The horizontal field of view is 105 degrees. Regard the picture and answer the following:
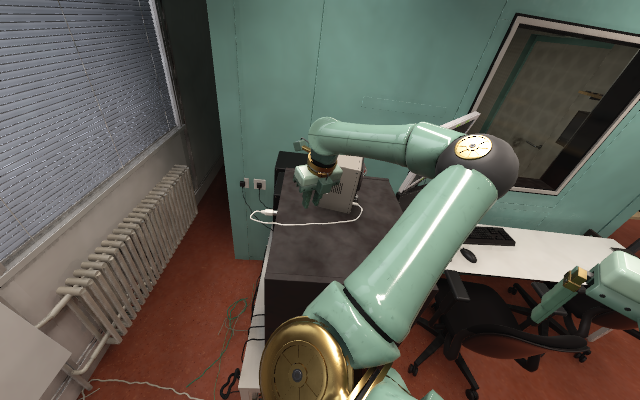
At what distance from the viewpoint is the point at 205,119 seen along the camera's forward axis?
111.54 inches

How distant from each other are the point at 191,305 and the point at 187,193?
0.93 meters

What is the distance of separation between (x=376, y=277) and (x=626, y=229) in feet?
18.08

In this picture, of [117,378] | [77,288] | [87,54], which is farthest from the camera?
[117,378]

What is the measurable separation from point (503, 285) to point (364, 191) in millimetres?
2380

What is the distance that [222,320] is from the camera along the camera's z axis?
1825 millimetres

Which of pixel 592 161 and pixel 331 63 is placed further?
pixel 592 161

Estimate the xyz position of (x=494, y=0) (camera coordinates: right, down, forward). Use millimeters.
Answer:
(846, -968, 1198)

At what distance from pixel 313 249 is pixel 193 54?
2.60 metres

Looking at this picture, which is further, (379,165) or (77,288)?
(379,165)

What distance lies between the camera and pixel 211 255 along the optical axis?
2.28 metres

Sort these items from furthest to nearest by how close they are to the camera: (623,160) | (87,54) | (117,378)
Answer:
1. (623,160)
2. (117,378)
3. (87,54)

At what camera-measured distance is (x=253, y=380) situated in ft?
3.10

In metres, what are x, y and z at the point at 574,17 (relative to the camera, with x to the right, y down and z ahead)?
(1.281, -0.918, 1.243)

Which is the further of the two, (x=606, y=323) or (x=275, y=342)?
(x=606, y=323)

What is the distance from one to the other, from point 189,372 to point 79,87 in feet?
5.65

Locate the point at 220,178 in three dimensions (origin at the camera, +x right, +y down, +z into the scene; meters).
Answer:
(-1.323, -0.286, 3.284)

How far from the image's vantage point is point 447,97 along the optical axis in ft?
4.80

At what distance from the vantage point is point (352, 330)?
24.0 cm

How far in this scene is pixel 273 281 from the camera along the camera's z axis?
596 millimetres

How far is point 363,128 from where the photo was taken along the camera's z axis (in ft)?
1.44

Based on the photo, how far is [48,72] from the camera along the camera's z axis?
1.10 metres

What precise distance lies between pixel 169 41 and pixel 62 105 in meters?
1.08
